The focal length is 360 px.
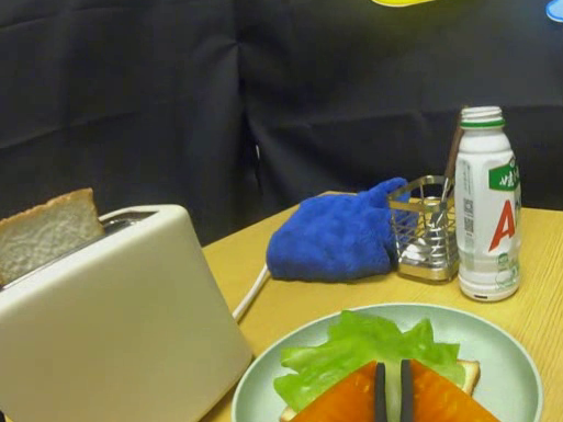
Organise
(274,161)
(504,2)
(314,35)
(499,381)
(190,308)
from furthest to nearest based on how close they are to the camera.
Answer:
(274,161)
(314,35)
(504,2)
(190,308)
(499,381)

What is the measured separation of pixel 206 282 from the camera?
10.50 inches

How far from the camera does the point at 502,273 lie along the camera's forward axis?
282mm

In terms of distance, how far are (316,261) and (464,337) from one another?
220mm

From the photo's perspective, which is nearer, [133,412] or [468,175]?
[133,412]

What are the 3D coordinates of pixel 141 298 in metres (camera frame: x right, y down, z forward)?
(-0.097, 0.063, 0.220)

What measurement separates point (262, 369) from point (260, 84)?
939mm

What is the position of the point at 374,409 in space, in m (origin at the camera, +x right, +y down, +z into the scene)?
(0.025, 0.074, 0.097)

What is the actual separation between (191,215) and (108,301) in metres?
0.872

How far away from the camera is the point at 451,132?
2.062 feet

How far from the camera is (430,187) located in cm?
41.5

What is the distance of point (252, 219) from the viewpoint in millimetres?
1194

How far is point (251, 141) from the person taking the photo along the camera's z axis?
113.8 cm

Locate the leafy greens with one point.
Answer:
[353,345]

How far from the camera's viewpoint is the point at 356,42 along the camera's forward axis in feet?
2.377

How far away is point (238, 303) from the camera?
43.2cm

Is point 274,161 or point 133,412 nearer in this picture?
point 133,412
